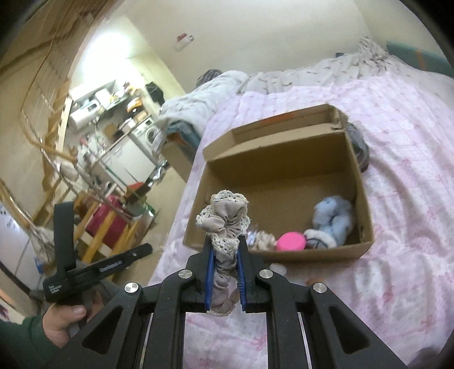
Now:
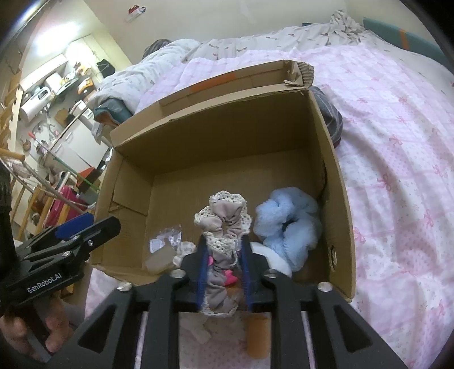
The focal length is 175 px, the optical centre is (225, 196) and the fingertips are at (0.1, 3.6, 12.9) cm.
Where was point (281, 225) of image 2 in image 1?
[330, 217]
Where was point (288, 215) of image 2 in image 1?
[334, 210]
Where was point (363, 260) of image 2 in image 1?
[383, 244]
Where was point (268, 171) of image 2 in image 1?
[320, 186]
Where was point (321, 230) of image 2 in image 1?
[355, 220]
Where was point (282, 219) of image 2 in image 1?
[330, 213]
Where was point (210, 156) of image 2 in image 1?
[277, 176]
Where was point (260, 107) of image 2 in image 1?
[313, 143]
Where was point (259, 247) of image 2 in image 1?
[315, 232]
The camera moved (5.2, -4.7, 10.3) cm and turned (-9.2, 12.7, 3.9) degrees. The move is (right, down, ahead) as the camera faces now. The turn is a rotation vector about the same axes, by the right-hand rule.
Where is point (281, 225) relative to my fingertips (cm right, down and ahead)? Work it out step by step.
In image 1: (330, 217)
Lens distortion: significant, but it mostly cancels in the depth
Without the rotation = (330, 217) rotated by (9.2, -12.7, -3.9) degrees = (283, 183)
Disparity in y = 183 - 225 = -42 px
Pixels from centre = 183 - 196 = -13 px
Depth = (focal length * move down - pixels from centre * move ahead) / disparity = (175 * (-4.7) - (-13) * 10.3) / (-42) = (-822.5 - (-133.9)) / (-42) = -688.6 / (-42) = 16.4 cm
Right of the camera ≈ 5.5 cm
Down from the camera ≈ 2.8 cm
From the fingertips = (right, down, depth) - fingertips = (5.5, 2.8, 16.4) - (0.1, 3.6, 12.9) = (5.4, -0.8, 3.5) cm
Is that point where the fingertips would close? no
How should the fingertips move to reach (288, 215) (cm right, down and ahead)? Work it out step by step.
In image 1: (334, 210)
Lens distortion: significant, but it mostly cancels in the depth
Without the rotation = (334, 210) rotated by (9.2, -12.7, -3.9) degrees = (286, 176)
Disparity in y = 176 - 215 = -39 px
Pixels from centre = 176 - 196 = -20 px
Depth = (focal length * move down - pixels from centre * move ahead) / disparity = (175 * (-4.7) - (-20) * 10.3) / (-39) = (-822.5 - (-206)) / (-39) = -616.5 / (-39) = 15.8 cm
Right of the camera ≈ 5.9 cm
Down from the camera ≈ 1.8 cm
From the fingertips = (right, down, depth) - fingertips = (5.9, 1.8, 15.8) - (0.1, 3.6, 12.9) = (5.8, -1.8, 2.9) cm
Is that point where the fingertips would close? no
